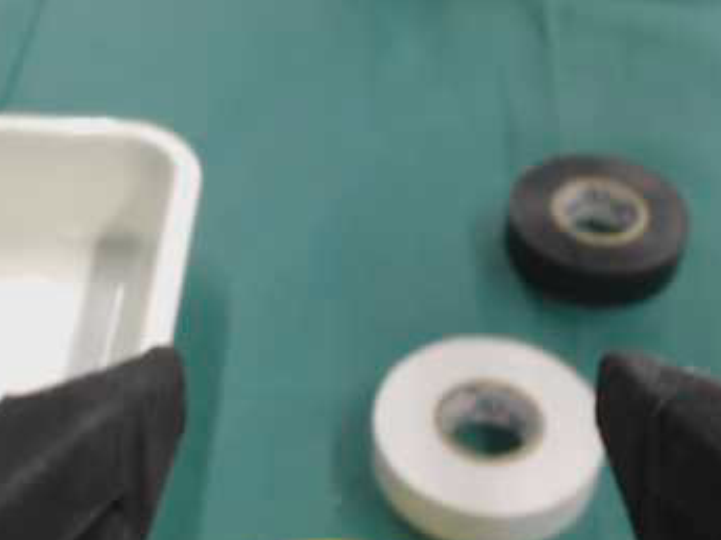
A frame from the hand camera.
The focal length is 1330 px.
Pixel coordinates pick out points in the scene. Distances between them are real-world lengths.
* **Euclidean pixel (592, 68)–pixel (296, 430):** 0.26 meters
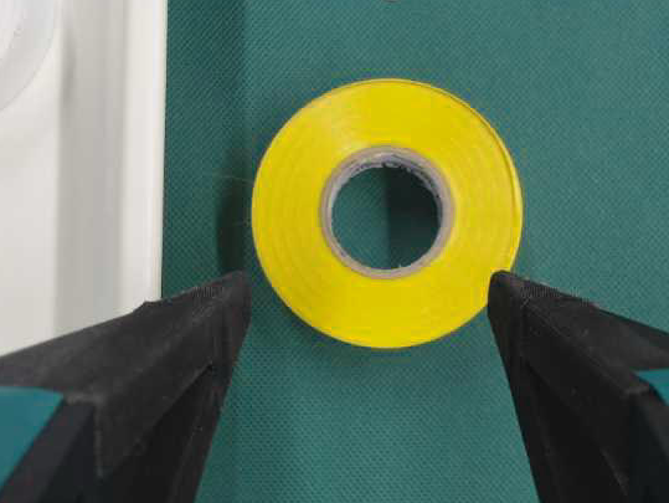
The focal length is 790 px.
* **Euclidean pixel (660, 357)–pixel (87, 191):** 0.17 meters
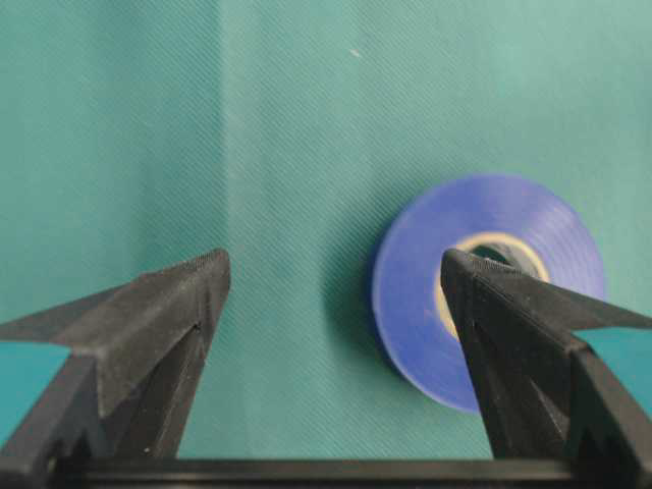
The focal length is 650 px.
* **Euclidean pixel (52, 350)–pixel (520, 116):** 0.18 meters
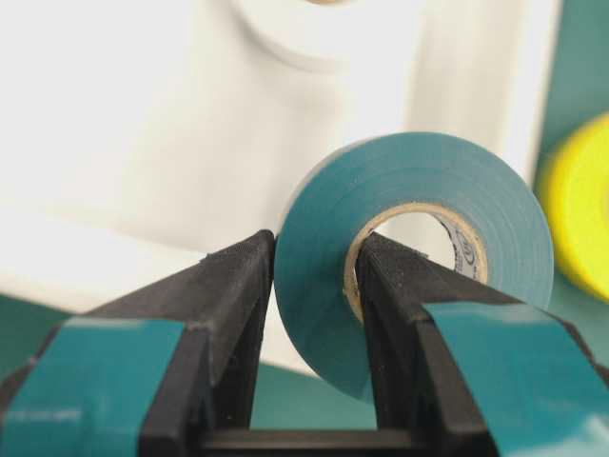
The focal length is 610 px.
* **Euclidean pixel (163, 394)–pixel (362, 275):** 0.07 meters
